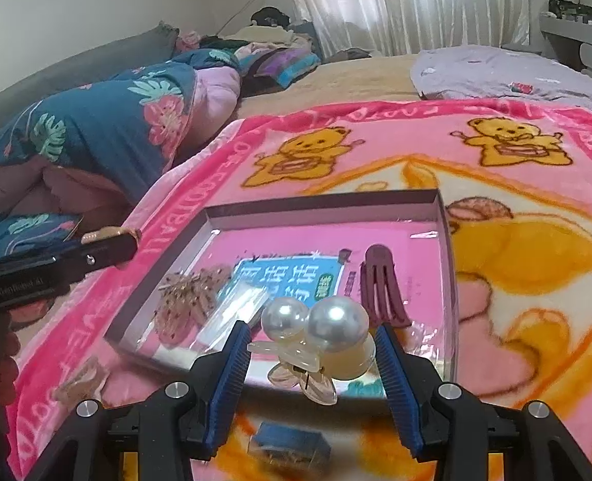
The image puts the pearl clip seen at [316, 333] at a depth of 10.7 centimetres.
In the real scene, the spot at pixel [433, 288] and the pearl clip seen at [316, 333] are separated by 18.2 centimetres, point to point.
The image puts the spot at pixel [387, 318] at a depth of 21.5 centimetres.
The segment joining the spot at pixel [119, 49] and the spot at pixel [265, 465] has a length of 206.7 centimetres.
Along the camera's viewing axis, the spot at pixel [433, 288] is 25.1 centimetres out.
